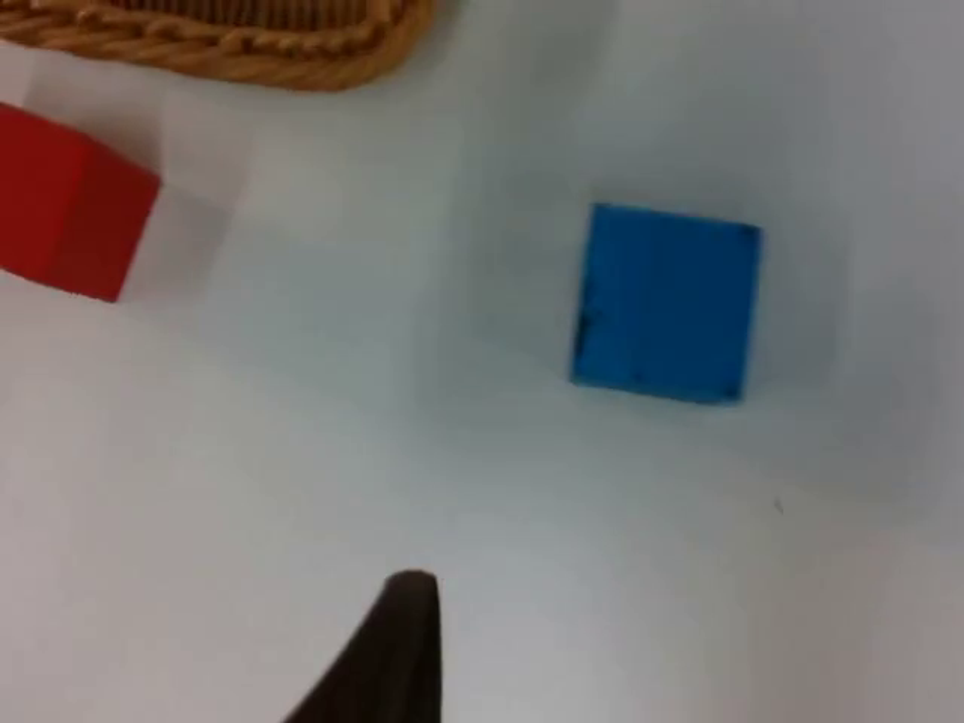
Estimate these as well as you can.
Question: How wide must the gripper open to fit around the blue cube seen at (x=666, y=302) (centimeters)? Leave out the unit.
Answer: 4.9

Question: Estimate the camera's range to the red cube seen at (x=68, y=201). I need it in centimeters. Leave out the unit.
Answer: 28.1

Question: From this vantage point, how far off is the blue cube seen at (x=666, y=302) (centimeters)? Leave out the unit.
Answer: 26.2

